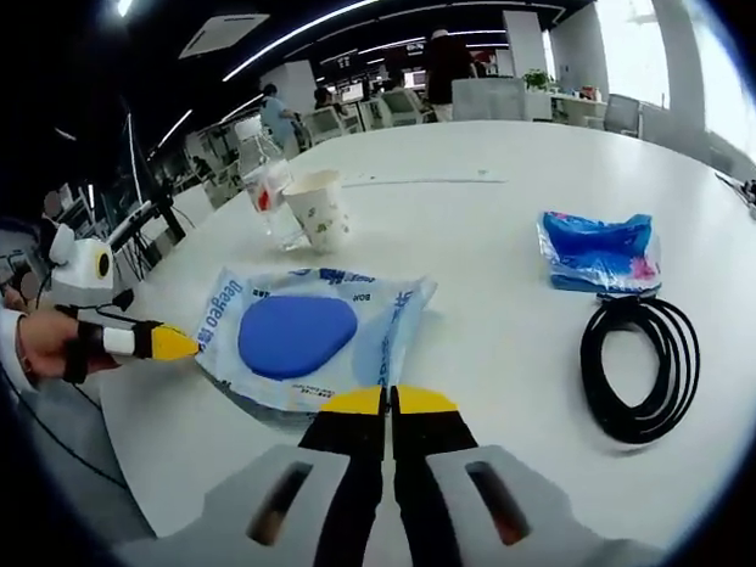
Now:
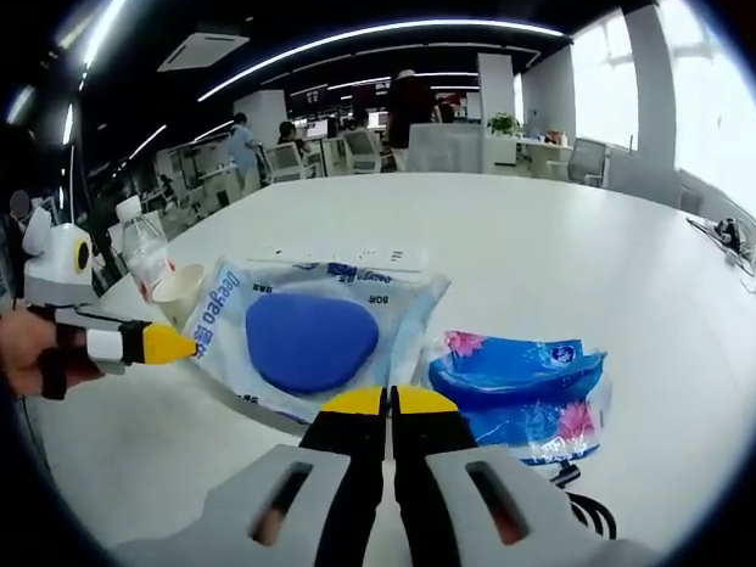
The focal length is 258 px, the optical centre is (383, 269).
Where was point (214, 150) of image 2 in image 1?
[246, 125]
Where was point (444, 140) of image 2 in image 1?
[484, 96]
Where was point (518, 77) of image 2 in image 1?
[545, 33]
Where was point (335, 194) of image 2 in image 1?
[401, 139]
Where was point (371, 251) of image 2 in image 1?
[459, 172]
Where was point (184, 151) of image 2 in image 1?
[213, 132]
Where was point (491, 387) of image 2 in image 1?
[584, 233]
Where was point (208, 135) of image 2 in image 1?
[238, 112]
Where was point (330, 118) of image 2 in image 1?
[364, 82]
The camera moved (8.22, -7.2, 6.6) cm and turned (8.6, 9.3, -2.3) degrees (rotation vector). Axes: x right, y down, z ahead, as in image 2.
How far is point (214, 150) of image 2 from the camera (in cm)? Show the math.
Same point in image 1: (246, 125)
Lens distortion: too large to triangulate
Depth ≈ 423.1 cm
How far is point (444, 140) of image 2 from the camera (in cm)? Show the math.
Same point in image 1: (484, 96)
Lens distortion: too large to triangulate
Depth ≈ 129.2 cm
